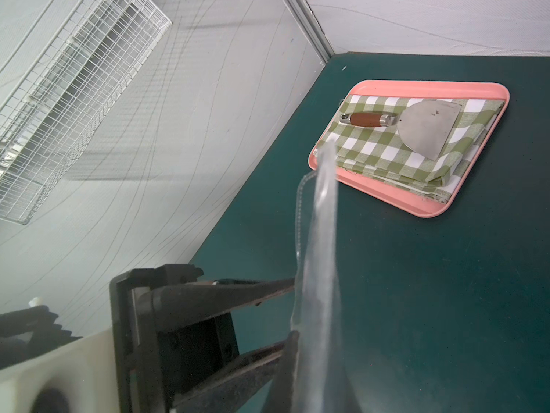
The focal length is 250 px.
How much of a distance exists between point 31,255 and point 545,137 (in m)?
0.897

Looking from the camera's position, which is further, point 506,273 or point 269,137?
point 269,137

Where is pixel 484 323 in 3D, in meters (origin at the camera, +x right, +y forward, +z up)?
(0.232, 0.248, -0.120)

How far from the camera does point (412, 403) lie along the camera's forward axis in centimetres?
26.2

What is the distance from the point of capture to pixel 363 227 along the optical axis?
15.67 inches

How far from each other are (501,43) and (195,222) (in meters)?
0.730

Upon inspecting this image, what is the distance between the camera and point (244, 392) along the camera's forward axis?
0.123 metres

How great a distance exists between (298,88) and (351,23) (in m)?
0.191

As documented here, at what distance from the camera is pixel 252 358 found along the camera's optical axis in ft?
0.423

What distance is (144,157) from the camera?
0.585 meters

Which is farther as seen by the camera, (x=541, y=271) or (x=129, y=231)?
(x=129, y=231)

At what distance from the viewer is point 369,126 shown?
18.37 inches

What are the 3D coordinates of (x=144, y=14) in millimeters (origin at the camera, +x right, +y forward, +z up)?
(-223, 460, 312)

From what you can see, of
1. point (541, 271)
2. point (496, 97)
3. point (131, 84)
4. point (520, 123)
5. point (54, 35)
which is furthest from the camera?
point (131, 84)

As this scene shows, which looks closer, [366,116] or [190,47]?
[366,116]

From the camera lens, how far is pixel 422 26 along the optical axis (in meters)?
0.444

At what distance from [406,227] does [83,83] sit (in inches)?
22.87

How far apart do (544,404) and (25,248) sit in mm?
820

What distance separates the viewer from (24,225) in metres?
0.537

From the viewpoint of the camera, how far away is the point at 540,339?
0.703 ft

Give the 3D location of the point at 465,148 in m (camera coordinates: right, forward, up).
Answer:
(0.262, 0.311, 0.075)

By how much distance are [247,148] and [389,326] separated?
524 millimetres

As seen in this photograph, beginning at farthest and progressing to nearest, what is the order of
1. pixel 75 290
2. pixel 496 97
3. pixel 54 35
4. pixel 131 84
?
pixel 75 290 → pixel 131 84 → pixel 54 35 → pixel 496 97
